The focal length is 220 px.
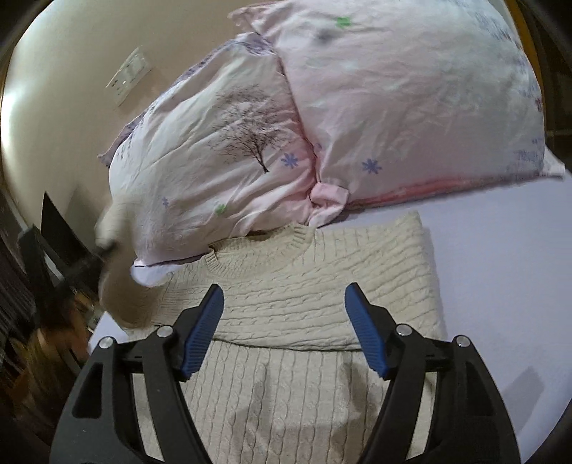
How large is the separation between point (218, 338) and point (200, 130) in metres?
0.298

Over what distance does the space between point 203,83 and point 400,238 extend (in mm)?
361

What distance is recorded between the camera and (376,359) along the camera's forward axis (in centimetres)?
6.9

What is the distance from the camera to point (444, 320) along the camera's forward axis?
0.498 ft

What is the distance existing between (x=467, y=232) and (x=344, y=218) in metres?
0.180

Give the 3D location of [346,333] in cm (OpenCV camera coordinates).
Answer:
(5.9, 9.4, 19.0)

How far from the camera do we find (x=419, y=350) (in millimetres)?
60

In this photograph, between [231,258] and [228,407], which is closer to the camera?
[228,407]

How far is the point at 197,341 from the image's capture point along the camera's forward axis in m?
0.076

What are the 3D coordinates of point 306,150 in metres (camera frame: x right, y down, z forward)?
(0.036, -0.136, 0.328)

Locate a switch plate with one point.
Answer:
(129,77)

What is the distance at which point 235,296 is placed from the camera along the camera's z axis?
295 mm

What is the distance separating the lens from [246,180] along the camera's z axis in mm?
326

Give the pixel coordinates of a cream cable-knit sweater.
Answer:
[286,286]

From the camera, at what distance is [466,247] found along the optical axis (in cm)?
18.9

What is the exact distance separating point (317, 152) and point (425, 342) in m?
0.310

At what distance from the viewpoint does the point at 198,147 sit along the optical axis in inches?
11.83

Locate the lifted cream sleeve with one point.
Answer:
(118,286)

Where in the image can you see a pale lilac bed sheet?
(501, 286)

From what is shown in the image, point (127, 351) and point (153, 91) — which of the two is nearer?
point (127, 351)

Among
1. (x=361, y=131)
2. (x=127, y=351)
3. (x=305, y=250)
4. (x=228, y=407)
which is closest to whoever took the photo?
(x=127, y=351)
